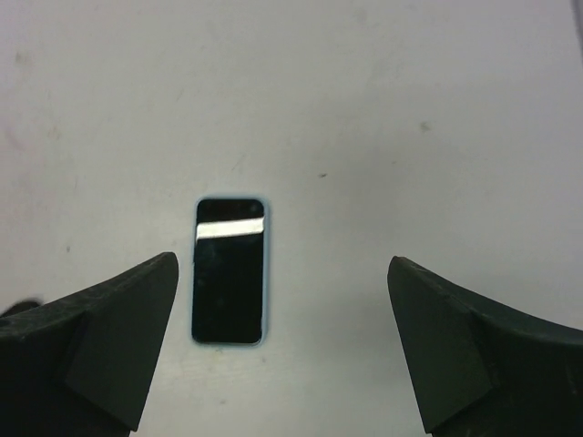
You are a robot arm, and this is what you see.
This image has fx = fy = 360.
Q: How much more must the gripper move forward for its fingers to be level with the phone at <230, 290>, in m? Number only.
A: 0.091
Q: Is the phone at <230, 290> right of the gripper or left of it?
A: left
